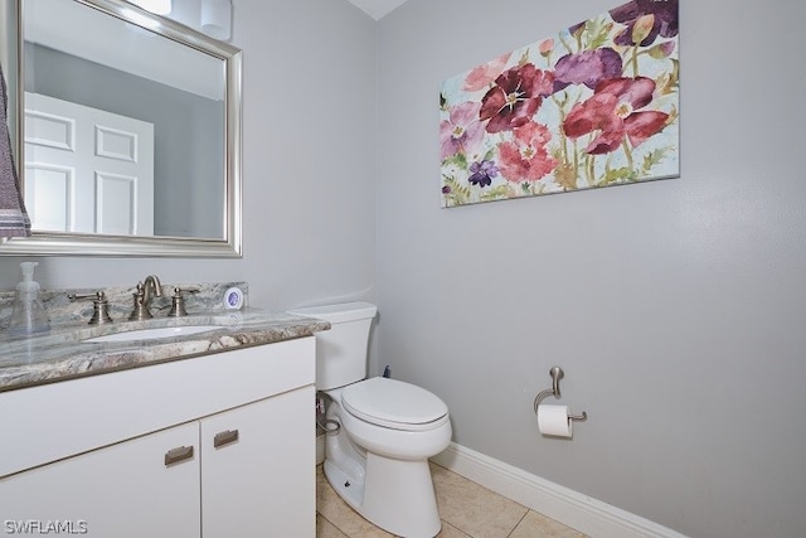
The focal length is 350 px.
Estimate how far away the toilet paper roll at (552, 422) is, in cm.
127.2
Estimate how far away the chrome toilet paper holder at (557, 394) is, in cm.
135.8
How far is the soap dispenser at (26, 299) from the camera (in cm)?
94.7
